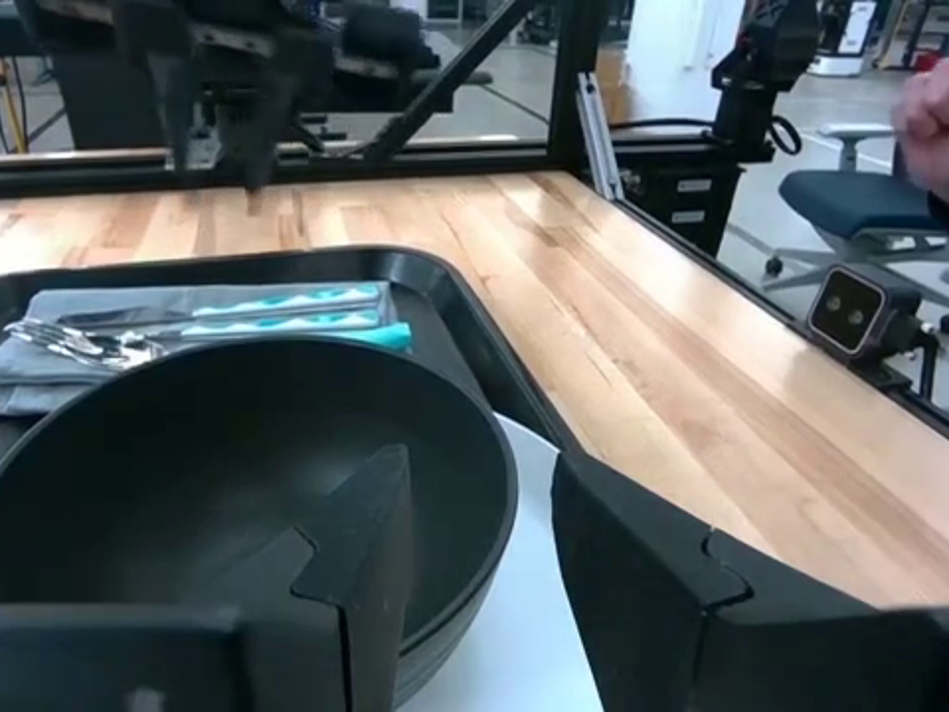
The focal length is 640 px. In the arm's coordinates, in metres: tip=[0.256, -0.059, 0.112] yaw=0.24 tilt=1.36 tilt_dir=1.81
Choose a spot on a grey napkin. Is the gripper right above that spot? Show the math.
Grey napkin: pixel (44, 368)
Where the gripper would land: below the picture
Error right in the picture ≈ -0.214 m
Error up in the picture ≈ 0.206 m
Picture right, in the arm's axes = (cos(yaw), sin(yaw)) = (cos(0.24), sin(0.24)) = (0.971, 0.238)
Picture up, in the arm's axes = (-sin(yaw), cos(yaw)) = (-0.238, 0.971)
Move = error right × picture right + error up × picture up = -0.214 × (0.971, 0.238) + 0.206 × (-0.238, 0.971) = (-0.257, 0.149) m
Goal = tip + move = (0.256, -0.059) + (-0.257, 0.149) = (-0.001, 0.090) m
Length of the move = √((-0.257)² + 0.149²) = 0.297 m
Lined up (within 0.02 m)? 0.297 ≥ 0.02, so no
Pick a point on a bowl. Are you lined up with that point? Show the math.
Bowl: pixel (244, 475)
Where the gripper would land: below the picture
Error right in the picture ≈ -0.083 m
Error up in the picture ≈ 0.116 m
Picture right, in the arm's axes = (cos(yaw), sin(yaw)) = (cos(0.24), sin(0.24)) = (0.971, 0.238)
Picture up, in the arm's axes = (-sin(yaw), cos(yaw)) = (-0.238, 0.971)
Move = error right × picture right + error up × picture up = -0.083 × (0.971, 0.238) + 0.116 × (-0.238, 0.971) = (-0.108, 0.093) m
Goal = tip + move = (0.256, -0.059) + (-0.108, 0.093) = (0.148, 0.034) m
Length of the move = √((-0.108)² + 0.093²) = 0.143 m
Lined up (within 0.02 m)? 0.143 ≥ 0.02, so no
